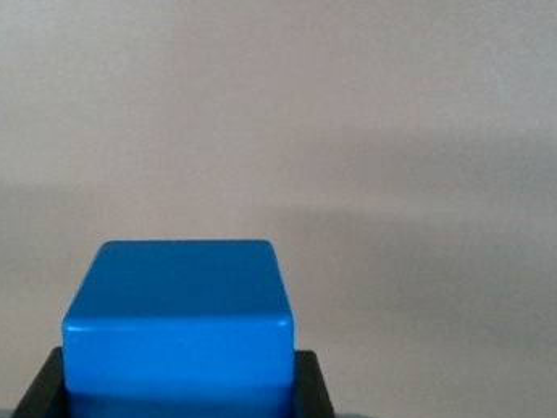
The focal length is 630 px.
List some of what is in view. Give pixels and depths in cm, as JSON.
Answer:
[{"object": "bright blue cube", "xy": [178, 389], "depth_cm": 13.6}]

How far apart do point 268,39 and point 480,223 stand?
0.496 feet

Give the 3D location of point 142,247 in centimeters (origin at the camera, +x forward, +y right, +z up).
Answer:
(17.1, -3.7, -1.1)

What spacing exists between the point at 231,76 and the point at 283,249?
0.321 feet

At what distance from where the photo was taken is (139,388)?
0.441 feet

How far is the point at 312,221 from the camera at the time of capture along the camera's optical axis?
0.344 meters

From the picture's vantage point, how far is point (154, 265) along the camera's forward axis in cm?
16.0

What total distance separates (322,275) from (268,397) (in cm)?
21.4

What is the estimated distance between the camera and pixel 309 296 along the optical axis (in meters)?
0.354

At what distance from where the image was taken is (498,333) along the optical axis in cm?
36.3

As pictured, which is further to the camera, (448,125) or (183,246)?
(448,125)

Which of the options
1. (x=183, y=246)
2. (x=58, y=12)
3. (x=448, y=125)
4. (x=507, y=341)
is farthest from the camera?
(x=507, y=341)

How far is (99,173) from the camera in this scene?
33.3 centimetres

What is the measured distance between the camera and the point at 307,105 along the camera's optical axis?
0.329m

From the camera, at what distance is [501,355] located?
0.367 metres

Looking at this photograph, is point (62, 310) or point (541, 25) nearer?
point (541, 25)

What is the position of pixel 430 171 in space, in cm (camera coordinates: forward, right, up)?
(34.0, 8.0, 2.0)

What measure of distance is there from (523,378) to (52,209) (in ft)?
0.920
